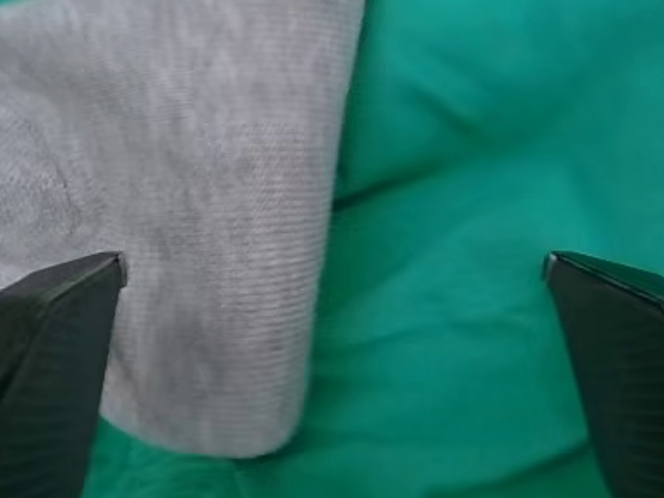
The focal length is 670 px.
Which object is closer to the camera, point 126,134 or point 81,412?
point 81,412

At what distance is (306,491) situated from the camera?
10.9cm

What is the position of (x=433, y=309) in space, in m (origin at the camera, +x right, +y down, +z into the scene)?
(0.016, 0.009, 0.107)

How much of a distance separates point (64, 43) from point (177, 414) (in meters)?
0.068

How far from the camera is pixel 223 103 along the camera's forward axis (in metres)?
0.103

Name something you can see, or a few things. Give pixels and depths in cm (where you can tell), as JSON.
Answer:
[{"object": "shorts", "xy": [510, 103], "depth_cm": 10.1}, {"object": "socks", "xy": [117, 241]}]

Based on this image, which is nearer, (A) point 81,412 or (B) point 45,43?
(A) point 81,412

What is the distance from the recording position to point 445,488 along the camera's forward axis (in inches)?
3.99

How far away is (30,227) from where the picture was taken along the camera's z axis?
0.123 metres

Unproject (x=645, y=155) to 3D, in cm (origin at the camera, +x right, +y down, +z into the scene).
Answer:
(4.5, -1.3, 9.7)

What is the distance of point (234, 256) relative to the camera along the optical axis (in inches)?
4.10

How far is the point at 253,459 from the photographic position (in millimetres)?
115

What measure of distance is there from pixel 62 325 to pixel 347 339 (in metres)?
0.049

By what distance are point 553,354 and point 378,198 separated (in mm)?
36

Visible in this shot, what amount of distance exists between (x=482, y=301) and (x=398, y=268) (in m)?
0.014

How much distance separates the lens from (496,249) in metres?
0.105

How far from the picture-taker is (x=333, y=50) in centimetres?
10.3
